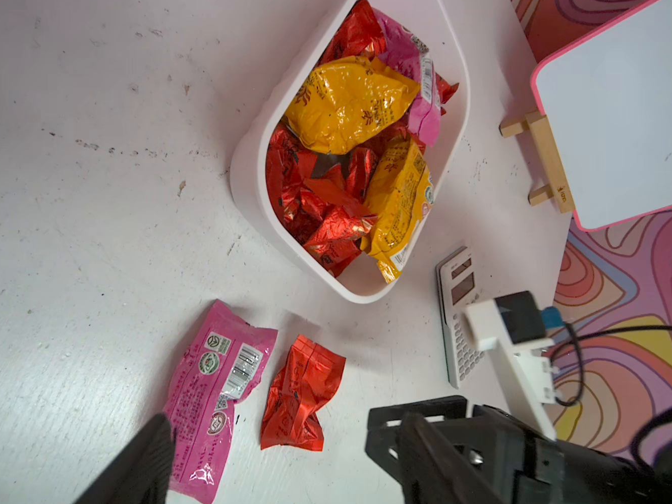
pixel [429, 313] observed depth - 0.454m
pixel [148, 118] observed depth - 0.200m
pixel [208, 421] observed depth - 0.209m
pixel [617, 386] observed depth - 0.731m
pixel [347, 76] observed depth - 0.238m
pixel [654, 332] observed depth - 0.735m
